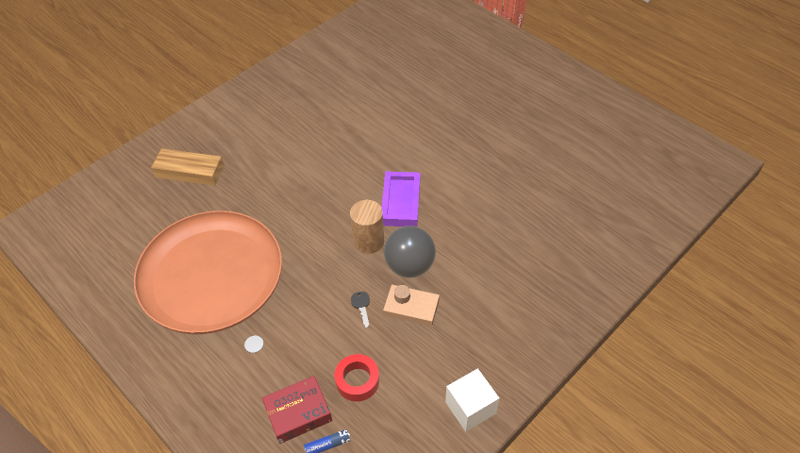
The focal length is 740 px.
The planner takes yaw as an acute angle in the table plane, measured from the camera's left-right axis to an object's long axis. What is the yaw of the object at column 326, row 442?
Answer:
21 degrees
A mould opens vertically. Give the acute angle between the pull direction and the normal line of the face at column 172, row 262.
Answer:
0 degrees
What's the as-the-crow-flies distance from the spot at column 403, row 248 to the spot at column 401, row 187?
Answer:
6 inches
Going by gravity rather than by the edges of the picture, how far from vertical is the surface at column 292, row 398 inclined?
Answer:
90 degrees
